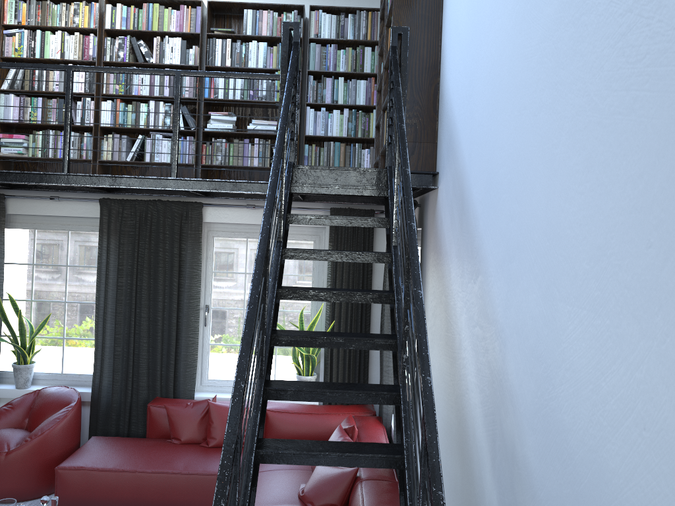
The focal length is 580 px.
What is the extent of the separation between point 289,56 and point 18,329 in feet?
13.0

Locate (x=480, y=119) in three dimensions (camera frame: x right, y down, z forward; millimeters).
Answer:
(589, -452, 2398)

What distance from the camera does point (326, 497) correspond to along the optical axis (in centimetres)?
372

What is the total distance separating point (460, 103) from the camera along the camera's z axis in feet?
9.23

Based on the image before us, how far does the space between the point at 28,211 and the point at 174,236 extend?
55.4 inches

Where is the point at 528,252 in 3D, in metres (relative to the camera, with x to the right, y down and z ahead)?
(0.57, 0.07, 1.75)

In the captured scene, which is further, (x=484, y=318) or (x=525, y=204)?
(x=484, y=318)

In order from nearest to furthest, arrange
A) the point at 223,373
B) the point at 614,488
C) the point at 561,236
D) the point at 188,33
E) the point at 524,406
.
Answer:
the point at 614,488, the point at 561,236, the point at 524,406, the point at 188,33, the point at 223,373

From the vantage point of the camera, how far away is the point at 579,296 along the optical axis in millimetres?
1376

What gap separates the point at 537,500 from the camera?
159cm

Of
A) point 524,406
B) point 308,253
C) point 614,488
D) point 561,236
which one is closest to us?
point 614,488

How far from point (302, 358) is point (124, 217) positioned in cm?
206

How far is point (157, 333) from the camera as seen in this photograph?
17.2ft

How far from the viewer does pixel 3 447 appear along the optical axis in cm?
446

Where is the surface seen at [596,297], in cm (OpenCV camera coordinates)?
(57, 15, 129)

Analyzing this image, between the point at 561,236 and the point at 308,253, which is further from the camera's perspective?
the point at 308,253

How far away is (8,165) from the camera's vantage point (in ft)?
17.4

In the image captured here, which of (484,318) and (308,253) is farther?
(308,253)

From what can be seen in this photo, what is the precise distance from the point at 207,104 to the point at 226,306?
1879 mm

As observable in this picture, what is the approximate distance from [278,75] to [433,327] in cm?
232

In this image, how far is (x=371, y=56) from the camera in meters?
5.17

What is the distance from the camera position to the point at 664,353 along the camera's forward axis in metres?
1.01

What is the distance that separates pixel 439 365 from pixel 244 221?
112 inches
